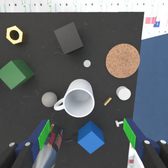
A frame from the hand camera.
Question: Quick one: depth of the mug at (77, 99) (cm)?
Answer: About 35.7 cm from the camera.

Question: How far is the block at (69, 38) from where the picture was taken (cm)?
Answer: It's about 25.5 cm away.

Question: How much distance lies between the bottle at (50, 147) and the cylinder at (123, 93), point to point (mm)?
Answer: It's about 234 mm.

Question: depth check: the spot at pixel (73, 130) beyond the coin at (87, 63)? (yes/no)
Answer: Yes

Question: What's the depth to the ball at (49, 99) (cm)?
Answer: Roughly 31.9 cm.

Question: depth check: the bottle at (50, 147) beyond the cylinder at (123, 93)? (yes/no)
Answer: No

